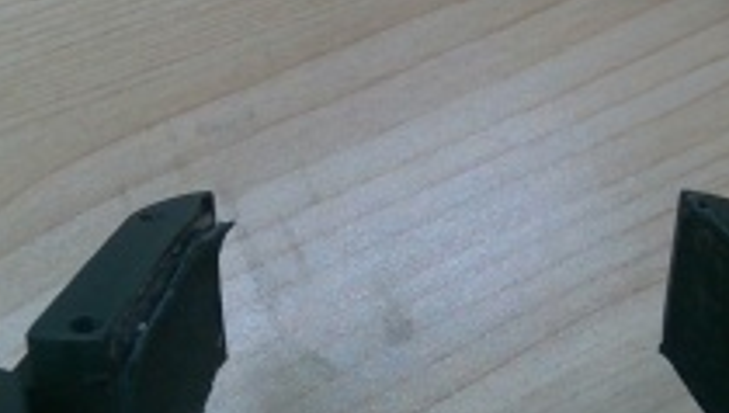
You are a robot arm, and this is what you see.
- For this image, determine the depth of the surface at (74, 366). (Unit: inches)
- ~2.7 in
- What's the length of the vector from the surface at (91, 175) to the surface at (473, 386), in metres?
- ~0.087 m
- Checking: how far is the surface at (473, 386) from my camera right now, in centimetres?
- ~14.1 cm
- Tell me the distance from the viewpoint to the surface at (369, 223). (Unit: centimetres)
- ~15.1 cm
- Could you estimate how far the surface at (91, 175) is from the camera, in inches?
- ~6.1 in
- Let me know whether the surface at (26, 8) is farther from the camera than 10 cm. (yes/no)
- yes
